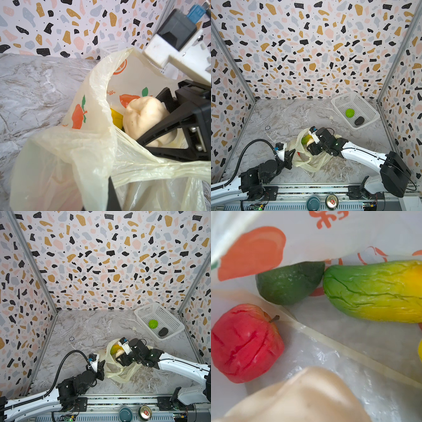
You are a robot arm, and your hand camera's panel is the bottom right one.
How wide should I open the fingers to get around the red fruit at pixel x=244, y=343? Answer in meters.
Approximately 0.066 meters
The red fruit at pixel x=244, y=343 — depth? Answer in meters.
Approximately 0.199 meters
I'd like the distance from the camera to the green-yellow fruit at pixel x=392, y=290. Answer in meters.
Approximately 0.180 meters
